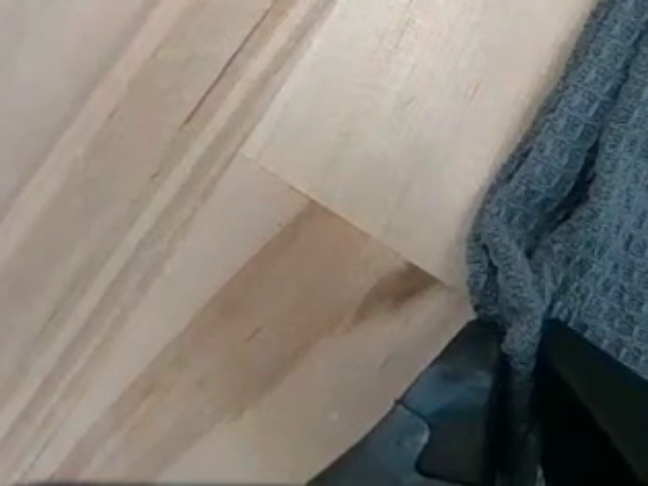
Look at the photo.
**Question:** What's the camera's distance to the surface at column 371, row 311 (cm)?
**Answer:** 10 centimeters.

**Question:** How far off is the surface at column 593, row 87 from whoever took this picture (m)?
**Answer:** 0.10 meters.

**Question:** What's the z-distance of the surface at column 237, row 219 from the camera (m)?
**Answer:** 0.10 meters.

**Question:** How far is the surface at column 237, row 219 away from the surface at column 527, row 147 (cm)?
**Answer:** 4 centimeters.

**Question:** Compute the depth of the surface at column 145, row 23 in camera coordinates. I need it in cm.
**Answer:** 10 centimeters.

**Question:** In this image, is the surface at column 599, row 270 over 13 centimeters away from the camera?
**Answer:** No.

